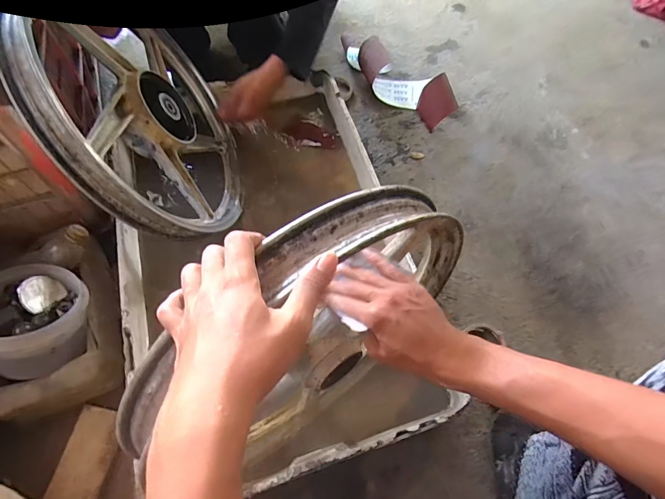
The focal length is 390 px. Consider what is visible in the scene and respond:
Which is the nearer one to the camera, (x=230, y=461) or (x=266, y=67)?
(x=230, y=461)

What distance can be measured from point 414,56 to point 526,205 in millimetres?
548

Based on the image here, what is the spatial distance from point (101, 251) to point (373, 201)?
652 millimetres

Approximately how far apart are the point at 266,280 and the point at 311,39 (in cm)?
70.2

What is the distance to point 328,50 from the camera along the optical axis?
1119mm

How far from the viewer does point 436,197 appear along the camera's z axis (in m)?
0.88

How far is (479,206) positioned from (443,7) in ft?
2.40

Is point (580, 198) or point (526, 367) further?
point (580, 198)

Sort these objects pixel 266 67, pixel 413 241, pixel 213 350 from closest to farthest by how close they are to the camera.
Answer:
pixel 213 350
pixel 413 241
pixel 266 67

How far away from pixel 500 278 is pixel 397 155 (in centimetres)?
37.2

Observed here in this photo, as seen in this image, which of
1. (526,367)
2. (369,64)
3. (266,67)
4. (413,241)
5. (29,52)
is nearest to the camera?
(526,367)

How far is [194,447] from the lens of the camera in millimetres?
194

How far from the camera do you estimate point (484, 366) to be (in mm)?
336

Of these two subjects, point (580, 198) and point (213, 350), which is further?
point (580, 198)

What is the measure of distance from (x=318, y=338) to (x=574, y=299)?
1.957ft

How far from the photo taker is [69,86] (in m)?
0.78

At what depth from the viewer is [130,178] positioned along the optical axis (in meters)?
0.81

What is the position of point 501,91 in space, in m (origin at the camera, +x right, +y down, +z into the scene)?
(0.453, -0.423, 1.015)

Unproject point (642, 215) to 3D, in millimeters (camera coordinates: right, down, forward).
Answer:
(677, -73, 810)

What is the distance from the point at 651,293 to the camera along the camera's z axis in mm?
776

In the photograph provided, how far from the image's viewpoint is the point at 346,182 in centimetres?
86.1

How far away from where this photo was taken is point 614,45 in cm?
114.6

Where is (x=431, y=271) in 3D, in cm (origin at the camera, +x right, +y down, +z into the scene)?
(14.6, 3.2, 56.4)
